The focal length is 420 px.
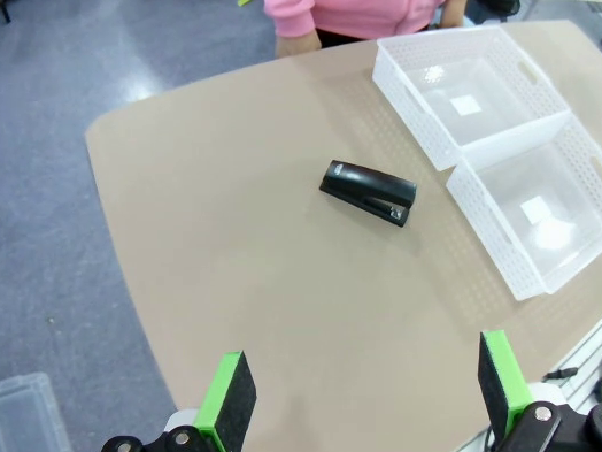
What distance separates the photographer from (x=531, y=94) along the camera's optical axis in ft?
2.124

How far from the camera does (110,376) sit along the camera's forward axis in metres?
1.220

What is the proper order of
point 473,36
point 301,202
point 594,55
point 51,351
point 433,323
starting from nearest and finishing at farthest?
point 433,323
point 301,202
point 473,36
point 594,55
point 51,351

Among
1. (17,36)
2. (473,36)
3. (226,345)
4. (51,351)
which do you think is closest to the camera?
(226,345)

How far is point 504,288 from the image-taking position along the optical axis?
51.1 centimetres

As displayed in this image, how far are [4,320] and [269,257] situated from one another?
4.341ft

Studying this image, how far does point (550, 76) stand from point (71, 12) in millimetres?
2404

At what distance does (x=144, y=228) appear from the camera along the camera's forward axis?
0.484m

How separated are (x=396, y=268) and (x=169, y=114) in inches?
14.72

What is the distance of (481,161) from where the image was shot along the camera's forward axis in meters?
0.559

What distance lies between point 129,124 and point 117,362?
988 millimetres

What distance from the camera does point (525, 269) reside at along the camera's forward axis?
1.502ft

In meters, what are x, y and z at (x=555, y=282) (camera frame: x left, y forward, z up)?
(-0.324, 0.461, -0.071)

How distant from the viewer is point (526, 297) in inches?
18.88

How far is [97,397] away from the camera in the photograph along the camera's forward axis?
1.179 m

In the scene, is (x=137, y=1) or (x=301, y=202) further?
(x=137, y=1)

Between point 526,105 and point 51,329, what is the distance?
60.17 inches

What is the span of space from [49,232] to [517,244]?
5.067 ft

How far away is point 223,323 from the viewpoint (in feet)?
1.471

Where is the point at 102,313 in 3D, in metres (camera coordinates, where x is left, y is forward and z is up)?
(0.685, 1.307, -0.295)

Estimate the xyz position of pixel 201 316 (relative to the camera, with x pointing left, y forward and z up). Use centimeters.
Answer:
(11.1, 44.8, -10.0)

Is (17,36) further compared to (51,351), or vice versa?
(17,36)

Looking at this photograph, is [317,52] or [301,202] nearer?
[301,202]
